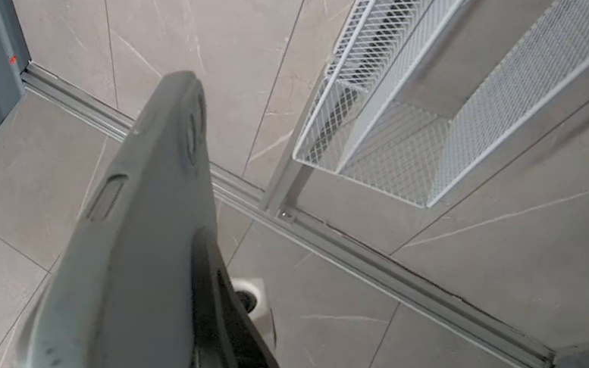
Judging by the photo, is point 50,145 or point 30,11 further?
point 50,145

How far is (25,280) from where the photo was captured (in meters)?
0.755

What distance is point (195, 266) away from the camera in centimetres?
17.5

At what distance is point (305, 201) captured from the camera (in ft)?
2.902

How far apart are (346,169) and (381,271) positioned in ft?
1.256

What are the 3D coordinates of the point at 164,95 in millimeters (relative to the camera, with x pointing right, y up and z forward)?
(-41, 27, 162)

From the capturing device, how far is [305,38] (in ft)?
2.023

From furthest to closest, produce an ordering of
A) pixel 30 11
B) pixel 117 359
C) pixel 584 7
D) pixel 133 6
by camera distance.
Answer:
pixel 30 11 → pixel 133 6 → pixel 584 7 → pixel 117 359

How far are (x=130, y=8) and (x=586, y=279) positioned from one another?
62.4cm

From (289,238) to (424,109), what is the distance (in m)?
0.358

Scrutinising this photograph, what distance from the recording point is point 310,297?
878 millimetres

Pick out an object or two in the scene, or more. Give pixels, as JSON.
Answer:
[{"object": "phone", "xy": [136, 332]}]

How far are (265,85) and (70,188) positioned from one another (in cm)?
39.3

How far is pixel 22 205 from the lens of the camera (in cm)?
80.8

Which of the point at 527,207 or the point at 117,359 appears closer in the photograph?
the point at 117,359

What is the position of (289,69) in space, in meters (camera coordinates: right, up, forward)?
(-0.012, 0.126, 0.659)

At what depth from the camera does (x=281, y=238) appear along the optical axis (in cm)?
91.0

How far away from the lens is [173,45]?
0.702 meters
